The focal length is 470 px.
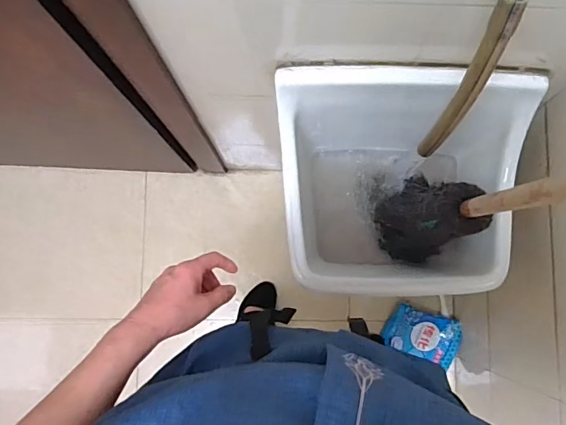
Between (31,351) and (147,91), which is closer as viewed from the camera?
(147,91)

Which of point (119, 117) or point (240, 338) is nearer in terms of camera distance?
point (240, 338)

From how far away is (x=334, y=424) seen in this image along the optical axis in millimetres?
229

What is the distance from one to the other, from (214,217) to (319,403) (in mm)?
1149

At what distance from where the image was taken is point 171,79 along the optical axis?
2.667ft

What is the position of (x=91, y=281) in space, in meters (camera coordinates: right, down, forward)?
(-0.561, 0.209, 1.439)

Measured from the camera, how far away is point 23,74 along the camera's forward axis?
1.17m

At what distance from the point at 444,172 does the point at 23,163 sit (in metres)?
1.13

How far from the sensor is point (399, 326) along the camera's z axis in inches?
49.89

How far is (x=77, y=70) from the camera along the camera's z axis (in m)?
1.21

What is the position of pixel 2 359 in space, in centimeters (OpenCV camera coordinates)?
(-79.2, 42.1, 138.9)

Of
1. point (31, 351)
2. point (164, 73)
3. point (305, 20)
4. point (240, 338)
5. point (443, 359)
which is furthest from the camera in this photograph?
point (31, 351)

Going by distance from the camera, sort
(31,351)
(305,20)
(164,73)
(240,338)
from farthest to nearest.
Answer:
1. (31,351)
2. (305,20)
3. (164,73)
4. (240,338)

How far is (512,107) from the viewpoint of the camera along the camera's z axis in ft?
2.59

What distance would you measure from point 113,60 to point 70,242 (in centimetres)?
86.3

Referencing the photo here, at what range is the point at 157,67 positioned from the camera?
77.0cm

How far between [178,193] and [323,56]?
0.76 metres

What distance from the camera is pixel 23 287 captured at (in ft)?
4.70

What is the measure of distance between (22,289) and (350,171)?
1.04m

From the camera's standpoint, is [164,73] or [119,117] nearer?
[164,73]

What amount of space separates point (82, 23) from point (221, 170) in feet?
2.43

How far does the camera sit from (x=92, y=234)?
1.45m

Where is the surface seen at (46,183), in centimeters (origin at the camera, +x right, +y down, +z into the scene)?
(-66.8, -7.7, 141.9)
